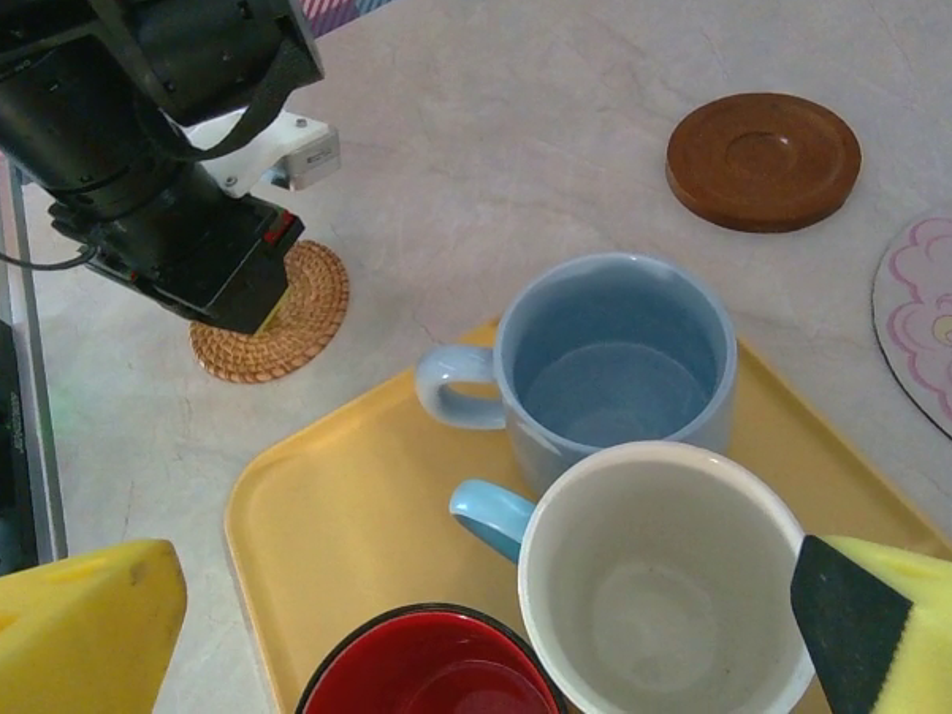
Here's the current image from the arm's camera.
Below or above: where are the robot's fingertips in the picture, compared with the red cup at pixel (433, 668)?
above
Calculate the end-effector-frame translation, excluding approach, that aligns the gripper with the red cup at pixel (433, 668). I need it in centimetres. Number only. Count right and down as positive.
-2.0, 15.9
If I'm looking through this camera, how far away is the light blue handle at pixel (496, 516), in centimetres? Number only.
20.5
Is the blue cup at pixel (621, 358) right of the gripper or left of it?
right
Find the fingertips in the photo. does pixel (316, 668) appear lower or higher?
lower
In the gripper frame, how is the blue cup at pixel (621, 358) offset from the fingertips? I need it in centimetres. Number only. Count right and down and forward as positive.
7.0, 7.9, 21.4
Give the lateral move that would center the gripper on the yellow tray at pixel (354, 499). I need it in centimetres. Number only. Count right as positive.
-6.6
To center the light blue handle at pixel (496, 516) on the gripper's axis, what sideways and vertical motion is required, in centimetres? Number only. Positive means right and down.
0.4, 7.1
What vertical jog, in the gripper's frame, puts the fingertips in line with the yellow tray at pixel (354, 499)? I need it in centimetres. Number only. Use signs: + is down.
14.1
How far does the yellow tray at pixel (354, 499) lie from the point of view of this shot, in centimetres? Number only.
31.5
